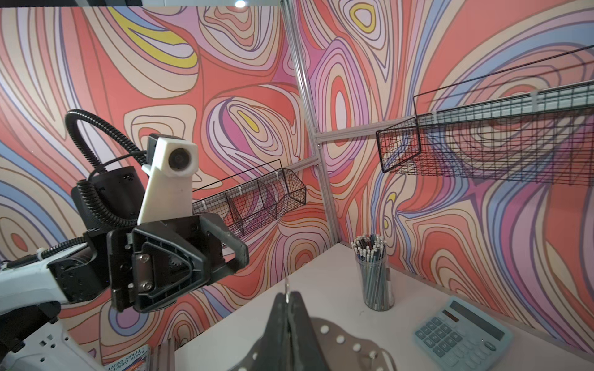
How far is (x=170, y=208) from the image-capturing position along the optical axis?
21.5 centimetres

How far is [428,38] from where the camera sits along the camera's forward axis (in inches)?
18.75

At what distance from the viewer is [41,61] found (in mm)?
513

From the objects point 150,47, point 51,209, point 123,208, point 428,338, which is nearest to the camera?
point 123,208

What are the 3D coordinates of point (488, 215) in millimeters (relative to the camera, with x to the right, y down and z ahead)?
(469, 65, 482)

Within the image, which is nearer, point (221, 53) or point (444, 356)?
point (444, 356)

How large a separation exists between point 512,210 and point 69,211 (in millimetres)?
1071

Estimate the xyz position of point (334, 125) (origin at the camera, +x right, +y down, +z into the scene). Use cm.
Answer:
(18.3, -21.4, 80.2)

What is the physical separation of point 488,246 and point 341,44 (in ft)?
2.184

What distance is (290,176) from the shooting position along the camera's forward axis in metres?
0.840

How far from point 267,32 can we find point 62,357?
96.7 centimetres

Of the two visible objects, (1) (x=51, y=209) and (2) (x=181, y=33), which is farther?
(2) (x=181, y=33)

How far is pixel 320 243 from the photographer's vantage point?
3.179 feet

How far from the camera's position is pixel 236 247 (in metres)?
0.183

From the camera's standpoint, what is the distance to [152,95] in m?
0.626

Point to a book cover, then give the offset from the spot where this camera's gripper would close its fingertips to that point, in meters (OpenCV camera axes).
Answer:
[128,360], offset (-0.470, 0.434, 0.520)

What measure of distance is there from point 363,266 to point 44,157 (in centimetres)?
87.1

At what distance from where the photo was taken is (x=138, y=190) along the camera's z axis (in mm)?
255
